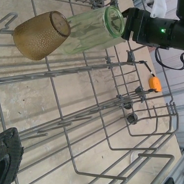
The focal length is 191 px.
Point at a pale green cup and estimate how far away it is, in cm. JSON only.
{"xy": [95, 29], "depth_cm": 35.0}
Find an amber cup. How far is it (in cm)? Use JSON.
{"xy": [41, 35], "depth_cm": 31.1}
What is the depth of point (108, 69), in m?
0.59
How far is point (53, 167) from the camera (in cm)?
37.4
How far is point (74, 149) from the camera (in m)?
0.42
